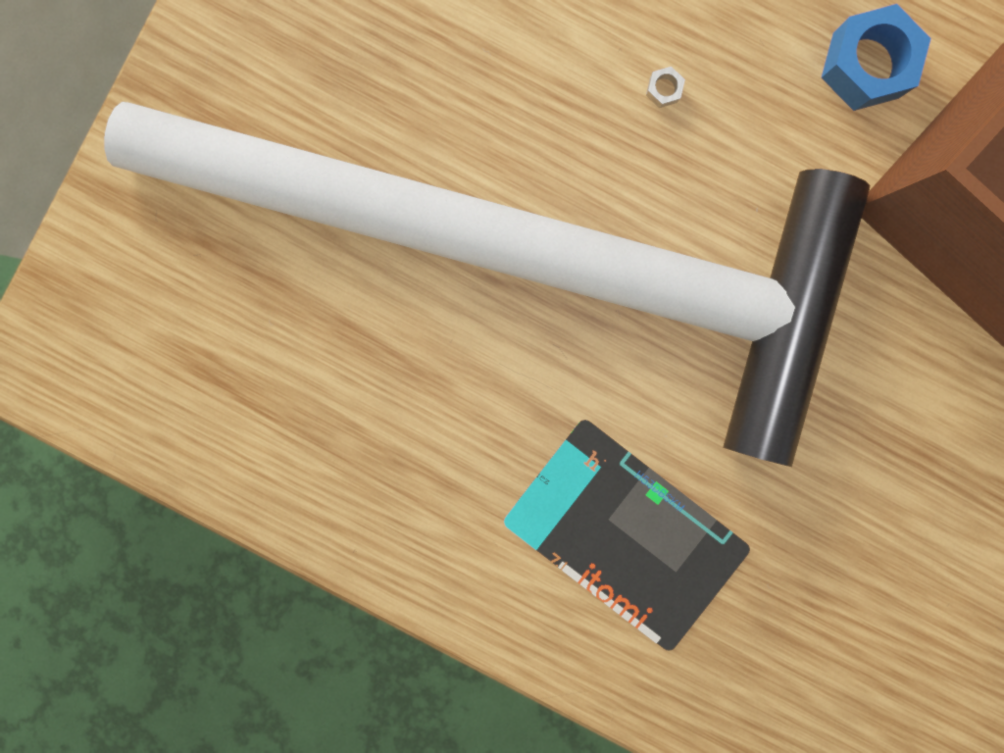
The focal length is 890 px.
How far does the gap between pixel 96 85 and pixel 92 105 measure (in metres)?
0.019

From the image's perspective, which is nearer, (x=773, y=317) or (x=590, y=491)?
(x=773, y=317)

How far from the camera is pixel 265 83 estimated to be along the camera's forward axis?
354mm

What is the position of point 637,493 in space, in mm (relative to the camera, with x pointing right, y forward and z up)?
(54, 356, -47)

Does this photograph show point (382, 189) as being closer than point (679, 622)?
Yes

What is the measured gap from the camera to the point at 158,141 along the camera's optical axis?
32.9cm

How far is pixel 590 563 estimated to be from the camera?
35.7 cm

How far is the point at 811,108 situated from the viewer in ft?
1.163

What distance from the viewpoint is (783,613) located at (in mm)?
358

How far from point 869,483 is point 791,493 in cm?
3.1

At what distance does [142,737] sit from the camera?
1092 mm

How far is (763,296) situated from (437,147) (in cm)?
13.9

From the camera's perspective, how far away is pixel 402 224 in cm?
33.1

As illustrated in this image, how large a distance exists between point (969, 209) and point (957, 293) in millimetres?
67

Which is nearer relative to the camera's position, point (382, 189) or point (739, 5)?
point (382, 189)

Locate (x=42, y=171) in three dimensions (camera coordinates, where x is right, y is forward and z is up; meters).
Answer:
(-0.406, 0.788, 0.182)

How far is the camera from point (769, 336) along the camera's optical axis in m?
0.334
